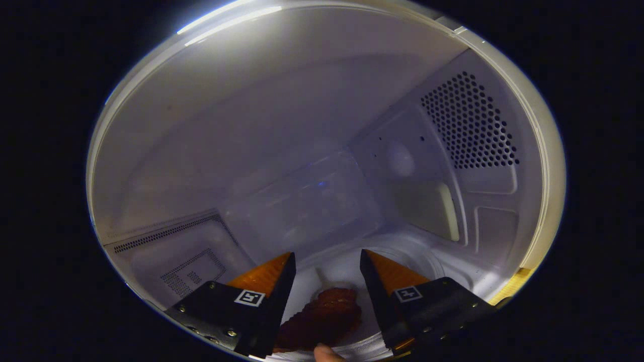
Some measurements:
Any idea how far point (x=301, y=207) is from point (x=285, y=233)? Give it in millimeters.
about 64mm

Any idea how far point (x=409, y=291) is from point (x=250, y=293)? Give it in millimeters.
about 88mm

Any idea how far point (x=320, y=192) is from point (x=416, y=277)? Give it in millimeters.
about 230mm

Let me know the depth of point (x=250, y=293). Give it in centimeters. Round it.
about 7cm

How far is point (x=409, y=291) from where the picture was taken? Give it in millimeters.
about 64mm

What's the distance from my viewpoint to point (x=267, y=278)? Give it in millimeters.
about 90mm

